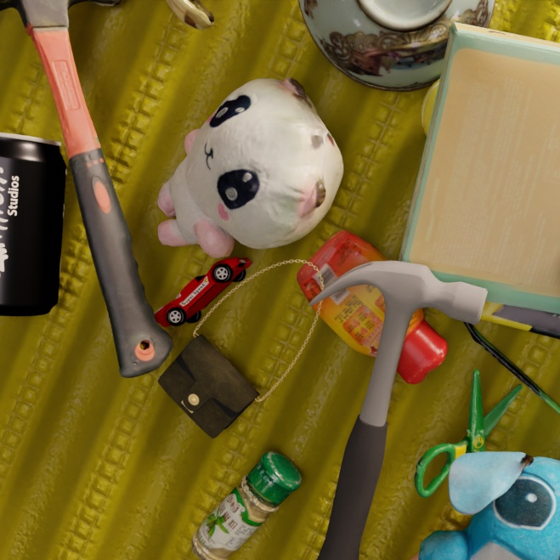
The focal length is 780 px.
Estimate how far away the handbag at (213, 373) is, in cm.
64.3
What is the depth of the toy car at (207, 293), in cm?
66.0
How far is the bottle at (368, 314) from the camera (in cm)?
63.6
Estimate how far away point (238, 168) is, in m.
0.571
